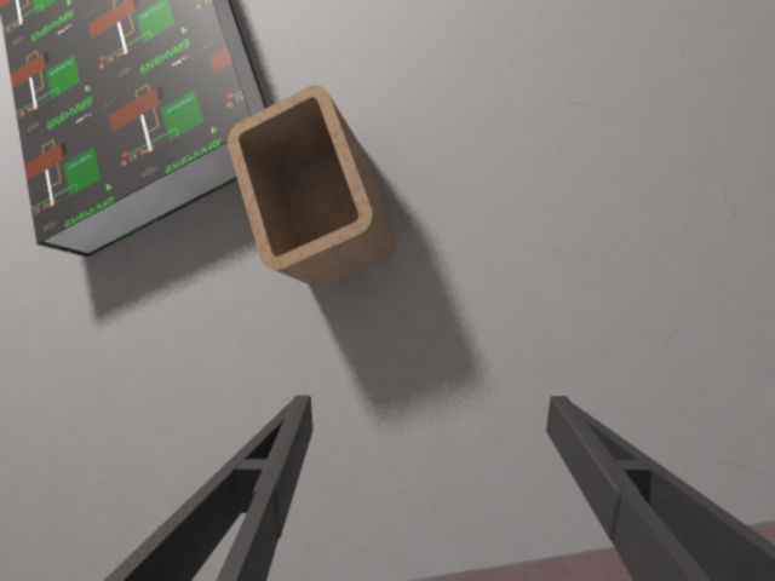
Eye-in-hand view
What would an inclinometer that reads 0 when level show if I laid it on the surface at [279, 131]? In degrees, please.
90°
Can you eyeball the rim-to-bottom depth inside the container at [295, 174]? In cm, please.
4.2 centimetres
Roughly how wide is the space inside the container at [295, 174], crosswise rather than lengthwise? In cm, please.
4.5 centimetres
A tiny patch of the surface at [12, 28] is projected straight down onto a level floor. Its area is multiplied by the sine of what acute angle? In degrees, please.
90°
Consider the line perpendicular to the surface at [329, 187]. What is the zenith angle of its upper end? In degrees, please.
0°
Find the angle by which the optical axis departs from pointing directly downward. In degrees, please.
17°
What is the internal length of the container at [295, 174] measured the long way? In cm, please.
7.0 centimetres
